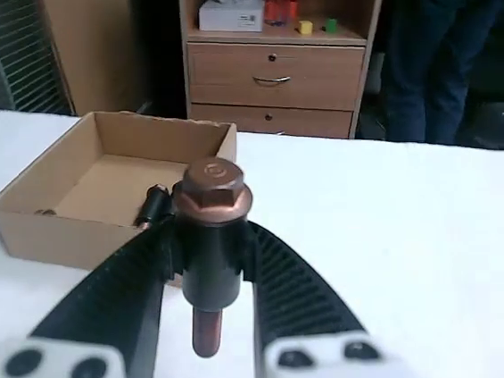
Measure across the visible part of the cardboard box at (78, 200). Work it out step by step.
Physical size ≈ 19.5 cm
Edges: (10, 253), (182, 121)
Size in pixels = √((182 - 10)² + (253 - 121)²) = 217 px
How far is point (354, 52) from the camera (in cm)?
119.7
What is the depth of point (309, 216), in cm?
36.8
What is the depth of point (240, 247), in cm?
12.6
